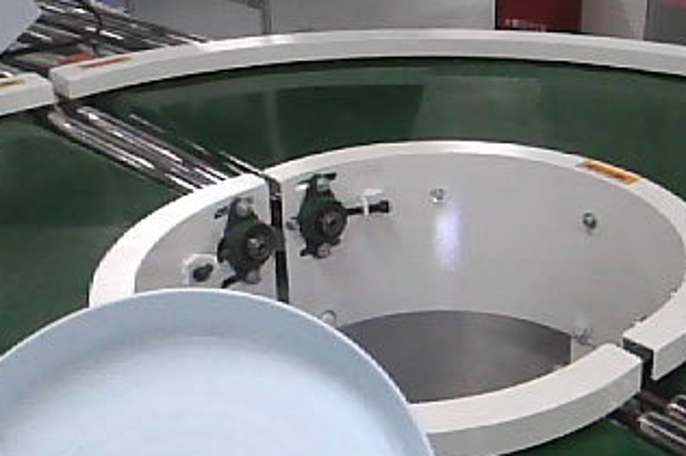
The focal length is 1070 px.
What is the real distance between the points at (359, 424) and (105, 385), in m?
0.09
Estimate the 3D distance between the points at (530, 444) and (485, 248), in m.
0.57
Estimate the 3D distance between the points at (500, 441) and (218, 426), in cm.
47.2
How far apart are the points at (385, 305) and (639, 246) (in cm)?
36.0
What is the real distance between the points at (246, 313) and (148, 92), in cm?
139.0
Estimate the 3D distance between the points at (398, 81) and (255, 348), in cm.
144.3
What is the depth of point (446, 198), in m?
1.36
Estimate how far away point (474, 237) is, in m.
1.38
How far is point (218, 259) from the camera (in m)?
1.20
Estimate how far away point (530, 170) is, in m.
1.32
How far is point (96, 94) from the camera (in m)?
1.65
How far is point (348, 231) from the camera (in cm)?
134.1
